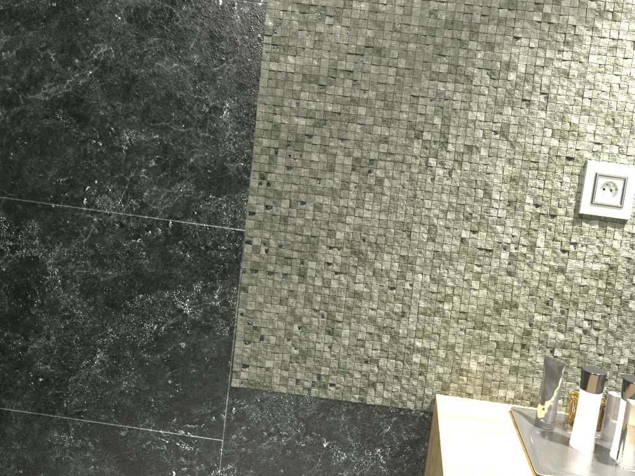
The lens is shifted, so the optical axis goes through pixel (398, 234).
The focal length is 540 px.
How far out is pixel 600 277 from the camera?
4.36 feet

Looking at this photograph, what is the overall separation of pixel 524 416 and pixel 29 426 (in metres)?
1.27

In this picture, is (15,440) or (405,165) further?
(15,440)

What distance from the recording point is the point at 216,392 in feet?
4.56

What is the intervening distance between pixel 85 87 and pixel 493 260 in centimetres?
109

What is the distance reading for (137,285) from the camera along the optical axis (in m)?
1.37

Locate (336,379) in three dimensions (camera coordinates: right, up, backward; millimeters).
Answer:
(-159, -370, -1376)

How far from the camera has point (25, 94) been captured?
1.34 metres

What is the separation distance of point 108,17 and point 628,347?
1.51 m

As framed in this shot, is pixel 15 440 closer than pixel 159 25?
No

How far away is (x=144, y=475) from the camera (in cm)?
142

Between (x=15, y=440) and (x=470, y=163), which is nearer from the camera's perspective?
(x=470, y=163)

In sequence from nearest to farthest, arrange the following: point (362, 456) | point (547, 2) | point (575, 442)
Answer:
point (575, 442)
point (547, 2)
point (362, 456)

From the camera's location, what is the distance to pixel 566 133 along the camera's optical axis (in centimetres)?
130

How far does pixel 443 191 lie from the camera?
132cm

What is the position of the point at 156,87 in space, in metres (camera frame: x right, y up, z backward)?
(-0.59, 0.36, -1.33)

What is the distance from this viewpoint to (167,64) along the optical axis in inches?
52.0

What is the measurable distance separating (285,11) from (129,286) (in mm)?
787

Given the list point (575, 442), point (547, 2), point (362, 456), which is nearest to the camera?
point (575, 442)

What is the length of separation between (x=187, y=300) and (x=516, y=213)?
2.79 ft

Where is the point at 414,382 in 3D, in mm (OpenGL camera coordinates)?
(39, -374, -1367)

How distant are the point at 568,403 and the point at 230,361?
19.4 meters

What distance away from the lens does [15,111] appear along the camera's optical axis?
1.34 m
